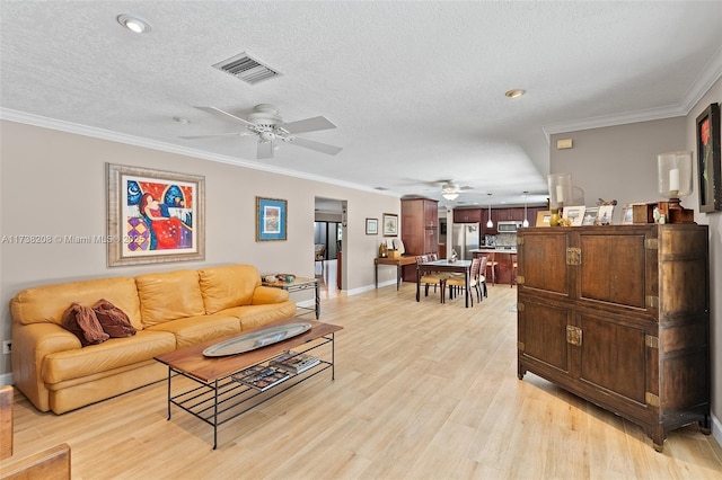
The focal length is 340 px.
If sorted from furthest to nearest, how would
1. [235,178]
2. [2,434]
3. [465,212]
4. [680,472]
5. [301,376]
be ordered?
[465,212], [235,178], [301,376], [680,472], [2,434]

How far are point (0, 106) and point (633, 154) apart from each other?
17.8ft

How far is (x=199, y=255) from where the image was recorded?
14.4 ft

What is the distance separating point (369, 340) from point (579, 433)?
236 cm

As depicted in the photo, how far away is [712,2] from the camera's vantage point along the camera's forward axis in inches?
61.9

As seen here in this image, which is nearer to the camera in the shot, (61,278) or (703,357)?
(703,357)

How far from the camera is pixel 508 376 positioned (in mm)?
3176

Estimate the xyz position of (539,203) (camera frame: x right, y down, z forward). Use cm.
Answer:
(569, -117, 1080)

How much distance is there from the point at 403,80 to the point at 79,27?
74.0 inches

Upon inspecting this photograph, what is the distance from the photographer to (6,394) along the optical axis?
0.94m

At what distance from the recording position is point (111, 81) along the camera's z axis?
2398 mm

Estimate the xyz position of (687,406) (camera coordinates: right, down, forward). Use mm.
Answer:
(2138, 1089, 2223)

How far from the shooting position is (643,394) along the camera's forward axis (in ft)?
7.18

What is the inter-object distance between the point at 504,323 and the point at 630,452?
299cm

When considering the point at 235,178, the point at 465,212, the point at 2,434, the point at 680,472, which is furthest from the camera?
the point at 465,212

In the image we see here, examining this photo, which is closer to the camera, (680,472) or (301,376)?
(680,472)

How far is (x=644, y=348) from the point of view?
219cm

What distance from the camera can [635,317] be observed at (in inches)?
88.3

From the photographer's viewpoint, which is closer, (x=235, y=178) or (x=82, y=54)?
(x=82, y=54)

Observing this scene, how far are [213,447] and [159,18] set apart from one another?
2.44 meters

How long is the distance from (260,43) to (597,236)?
2591mm

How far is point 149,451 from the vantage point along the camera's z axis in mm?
2088

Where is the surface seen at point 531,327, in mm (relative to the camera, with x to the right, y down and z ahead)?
(1493, 764, 2967)
